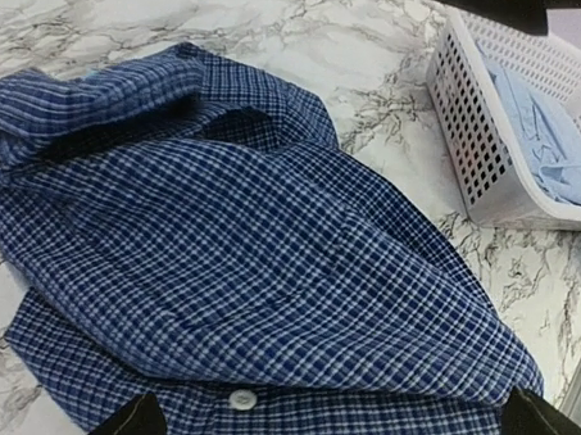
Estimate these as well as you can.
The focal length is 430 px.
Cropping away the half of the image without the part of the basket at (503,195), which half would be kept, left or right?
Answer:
right
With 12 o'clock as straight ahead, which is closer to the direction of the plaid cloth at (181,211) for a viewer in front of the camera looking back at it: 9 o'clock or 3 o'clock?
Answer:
3 o'clock
